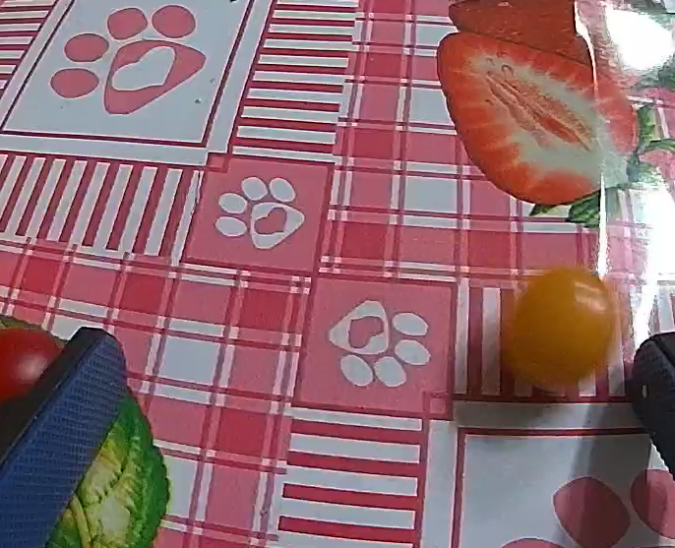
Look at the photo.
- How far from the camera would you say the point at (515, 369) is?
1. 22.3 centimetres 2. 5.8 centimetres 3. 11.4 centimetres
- 3
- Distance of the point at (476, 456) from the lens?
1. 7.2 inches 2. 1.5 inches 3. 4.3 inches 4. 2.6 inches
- 3
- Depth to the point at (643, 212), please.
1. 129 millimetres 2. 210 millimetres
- 1
